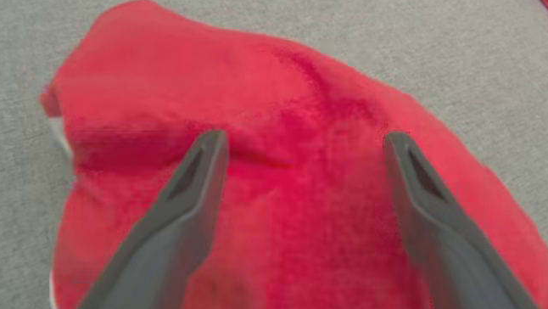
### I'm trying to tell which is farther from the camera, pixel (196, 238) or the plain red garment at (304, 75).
plain red garment at (304, 75)

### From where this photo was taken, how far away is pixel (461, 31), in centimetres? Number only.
27.0

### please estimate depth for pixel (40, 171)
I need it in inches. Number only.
7.0

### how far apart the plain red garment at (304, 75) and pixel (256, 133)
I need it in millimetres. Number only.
25

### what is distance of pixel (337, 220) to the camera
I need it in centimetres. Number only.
11.3

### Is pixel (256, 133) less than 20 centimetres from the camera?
Yes.

